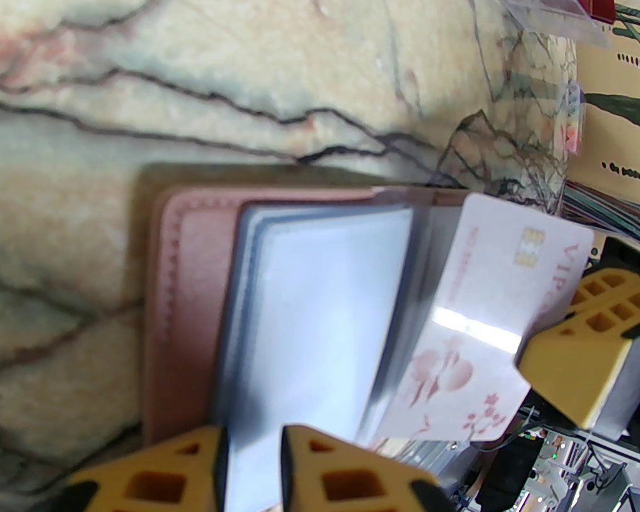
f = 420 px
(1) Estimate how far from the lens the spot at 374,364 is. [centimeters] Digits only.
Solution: 13.0
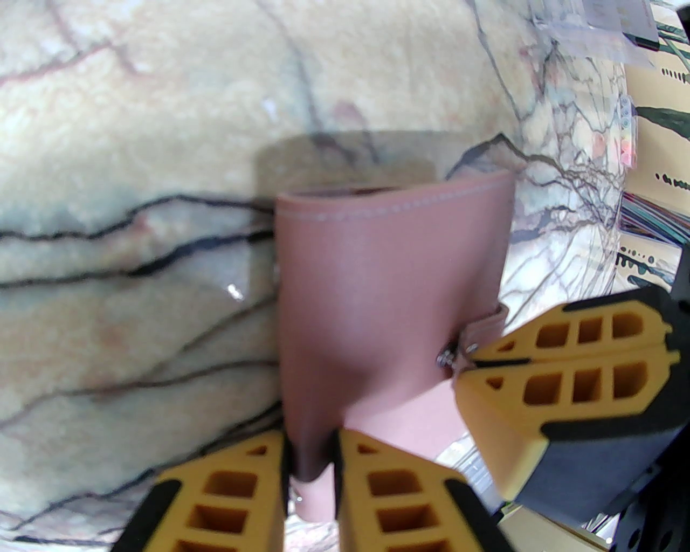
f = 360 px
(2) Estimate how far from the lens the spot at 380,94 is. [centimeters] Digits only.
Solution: 7.7
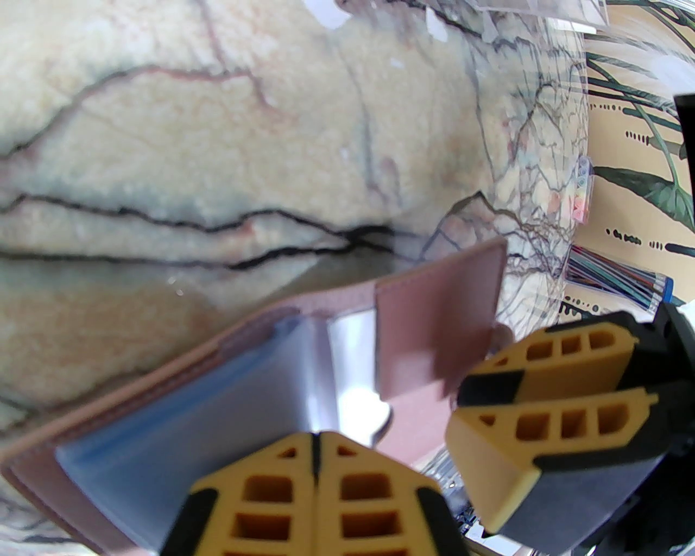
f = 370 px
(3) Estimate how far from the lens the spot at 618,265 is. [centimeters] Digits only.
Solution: 40.4
